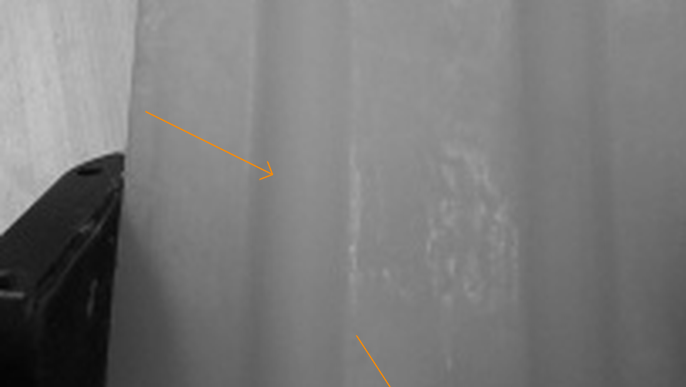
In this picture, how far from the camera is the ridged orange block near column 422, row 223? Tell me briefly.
The depth is 7.5 centimeters.
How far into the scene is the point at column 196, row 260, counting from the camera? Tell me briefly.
Close to 7.6 centimeters.
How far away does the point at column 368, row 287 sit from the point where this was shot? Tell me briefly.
The camera is 7.4 centimeters from the point at column 368, row 287.
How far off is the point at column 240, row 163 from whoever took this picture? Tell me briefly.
Estimated at 7.7 centimeters.
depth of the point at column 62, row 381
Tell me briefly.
The depth is 6.8 centimeters.
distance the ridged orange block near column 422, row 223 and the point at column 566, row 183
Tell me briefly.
They're about 1.6 centimeters apart.
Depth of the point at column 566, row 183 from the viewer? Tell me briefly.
The point at column 566, row 183 sits about 7.7 centimeters away.
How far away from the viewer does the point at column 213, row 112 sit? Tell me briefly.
Roughly 7.7 centimeters from the viewpoint.
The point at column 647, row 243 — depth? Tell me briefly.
Roughly 7.7 centimeters.
